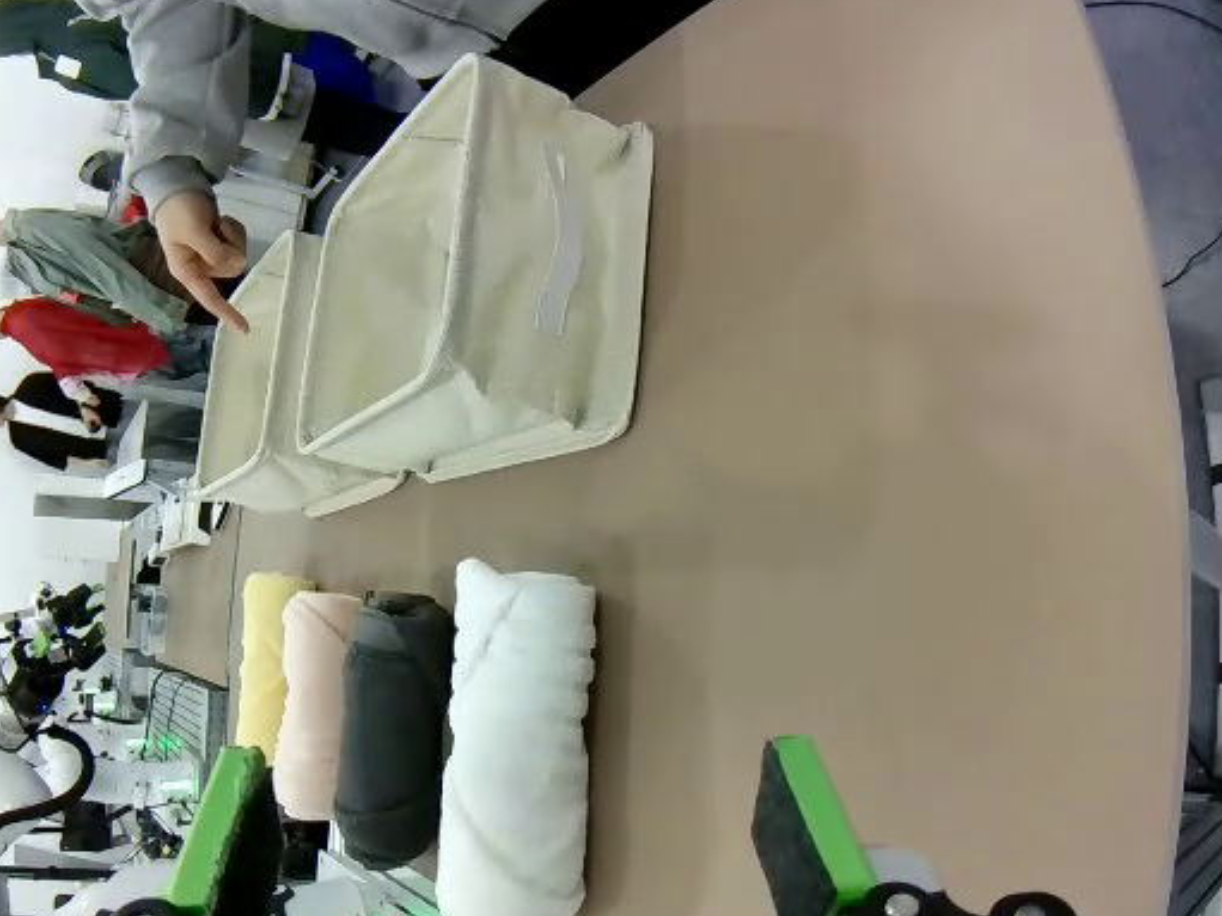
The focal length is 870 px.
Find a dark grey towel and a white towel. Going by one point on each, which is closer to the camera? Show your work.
Dark grey towel: pixel (400, 642), depth ≈ 61.4 cm
White towel: pixel (517, 768), depth ≈ 46.0 cm
Compare the depths: 46.0 < 61.4
Closer to the camera: white towel
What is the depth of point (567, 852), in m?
0.47
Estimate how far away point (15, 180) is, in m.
4.33
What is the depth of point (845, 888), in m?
0.10
